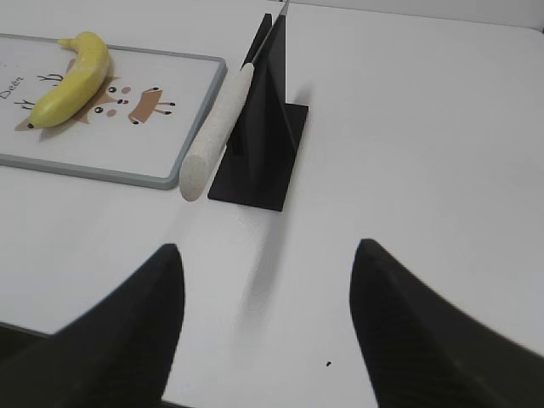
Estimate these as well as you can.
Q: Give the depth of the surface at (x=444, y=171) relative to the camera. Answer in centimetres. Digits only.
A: 43.5
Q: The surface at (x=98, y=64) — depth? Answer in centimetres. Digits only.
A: 51.0
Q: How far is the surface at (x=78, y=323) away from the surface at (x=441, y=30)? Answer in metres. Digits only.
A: 0.626
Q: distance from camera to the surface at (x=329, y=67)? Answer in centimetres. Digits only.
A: 54.3
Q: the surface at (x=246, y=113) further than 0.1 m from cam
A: Yes
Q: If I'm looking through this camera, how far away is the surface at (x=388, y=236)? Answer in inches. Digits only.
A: 15.3
